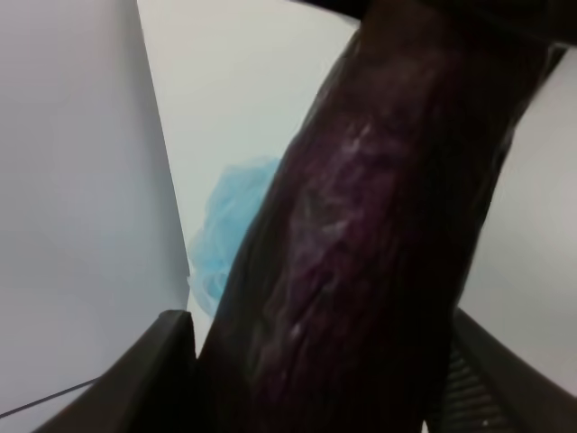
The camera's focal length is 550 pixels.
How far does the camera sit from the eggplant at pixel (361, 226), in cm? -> Around 8.2 centimetres.
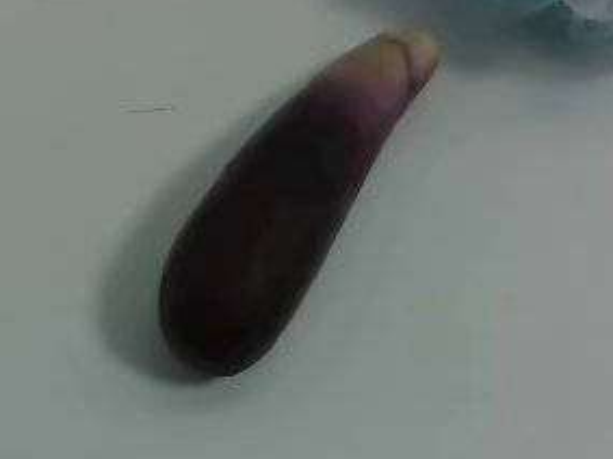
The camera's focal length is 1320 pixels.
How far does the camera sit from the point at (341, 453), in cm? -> Around 39.1 centimetres.
